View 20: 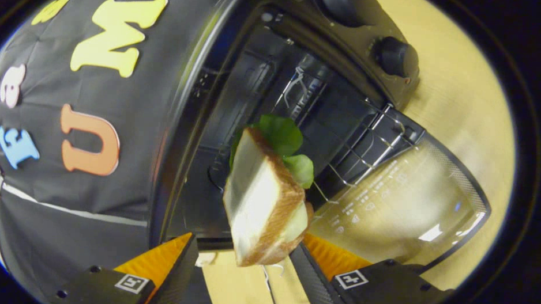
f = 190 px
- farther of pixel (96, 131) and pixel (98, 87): pixel (96, 131)
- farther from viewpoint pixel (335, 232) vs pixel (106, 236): pixel (106, 236)
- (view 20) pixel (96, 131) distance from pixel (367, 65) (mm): 731
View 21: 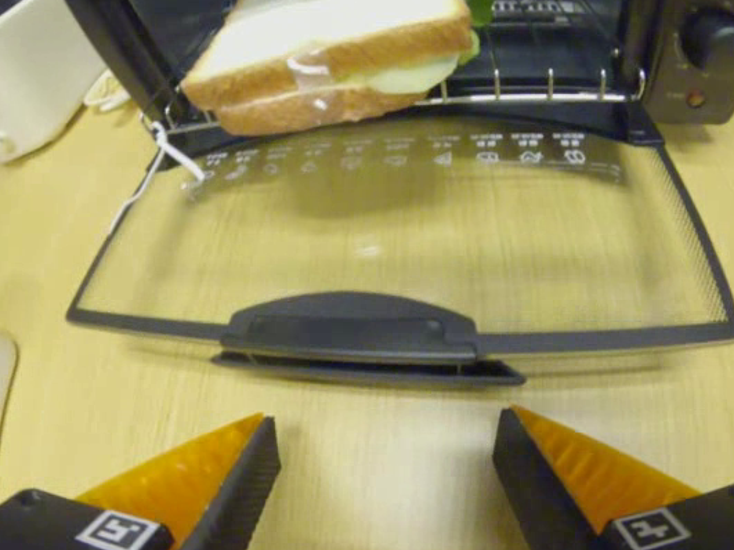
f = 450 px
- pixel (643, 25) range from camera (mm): 142
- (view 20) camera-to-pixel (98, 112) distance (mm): 399
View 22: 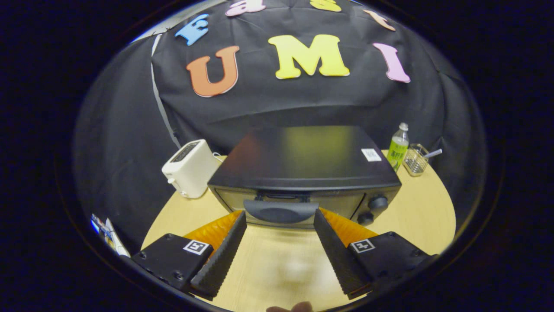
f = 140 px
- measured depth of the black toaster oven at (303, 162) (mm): 227
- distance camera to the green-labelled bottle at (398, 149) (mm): 318
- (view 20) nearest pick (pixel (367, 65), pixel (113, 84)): pixel (367, 65)
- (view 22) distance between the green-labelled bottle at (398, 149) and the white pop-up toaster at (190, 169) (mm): 675
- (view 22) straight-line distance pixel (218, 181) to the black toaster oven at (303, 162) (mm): 149
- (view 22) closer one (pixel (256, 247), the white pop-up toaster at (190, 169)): pixel (256, 247)
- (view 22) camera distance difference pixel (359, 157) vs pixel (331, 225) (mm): 108
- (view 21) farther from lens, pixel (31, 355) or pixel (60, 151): pixel (60, 151)
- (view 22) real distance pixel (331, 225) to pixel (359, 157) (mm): 158
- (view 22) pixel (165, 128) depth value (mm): 616
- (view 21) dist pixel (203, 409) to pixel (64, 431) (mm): 93
